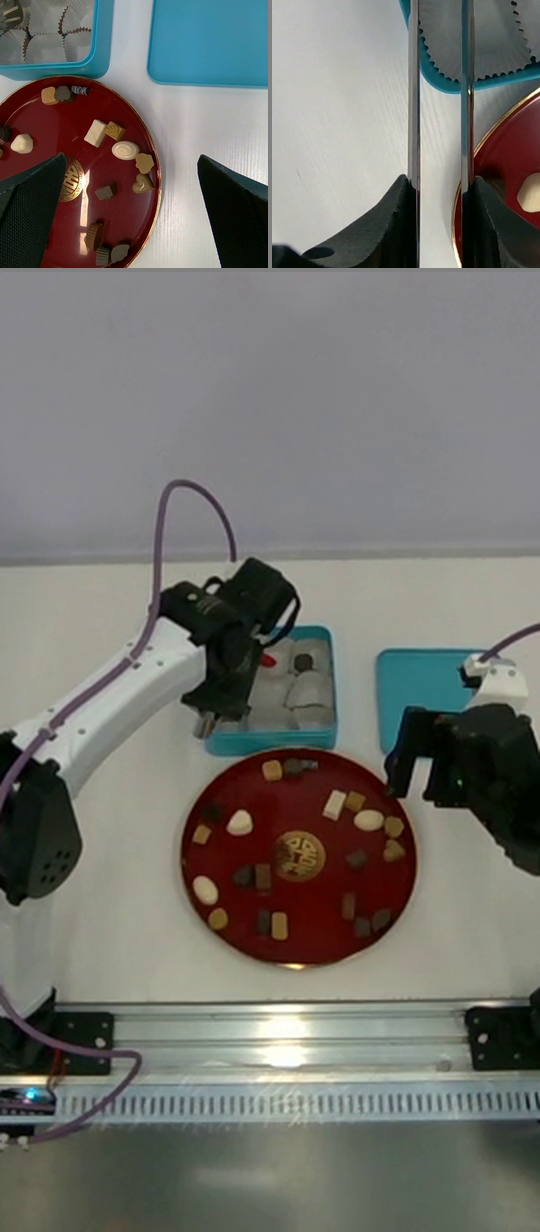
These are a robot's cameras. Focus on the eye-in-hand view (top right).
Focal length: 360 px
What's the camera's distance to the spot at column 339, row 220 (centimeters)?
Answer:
That's 36 centimeters.
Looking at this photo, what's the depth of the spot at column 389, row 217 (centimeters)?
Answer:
10 centimeters from the camera.
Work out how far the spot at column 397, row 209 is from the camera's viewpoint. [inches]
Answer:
4 inches, roughly.
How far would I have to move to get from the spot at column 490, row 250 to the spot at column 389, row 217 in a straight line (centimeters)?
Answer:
About 3 centimeters.
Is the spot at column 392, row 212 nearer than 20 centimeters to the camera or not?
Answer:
yes
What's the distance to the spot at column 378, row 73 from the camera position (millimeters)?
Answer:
284 millimeters from the camera.
